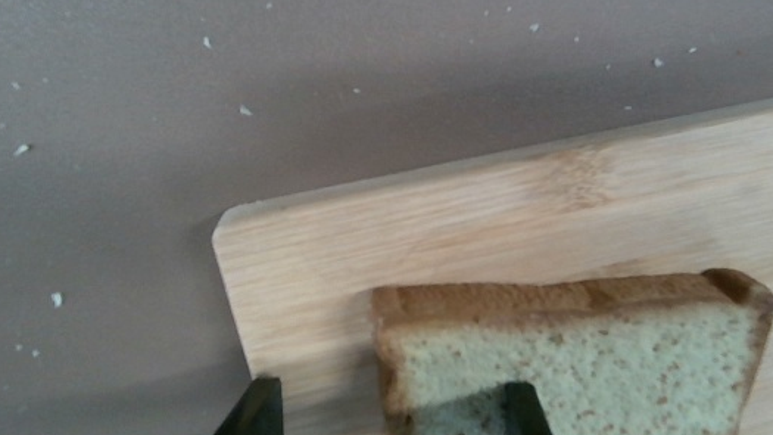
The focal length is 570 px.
I need the offset from my fingertips to the pale wooden cutting board located at x=579, y=213 along my own left/right, up/down and forward/back axes.
A: left 5 cm, up 6 cm and forward 0 cm
B: left 5 cm, down 6 cm and forward 0 cm
C: right 5 cm, down 6 cm and forward 0 cm
D: right 5 cm, up 6 cm and forward 0 cm
D
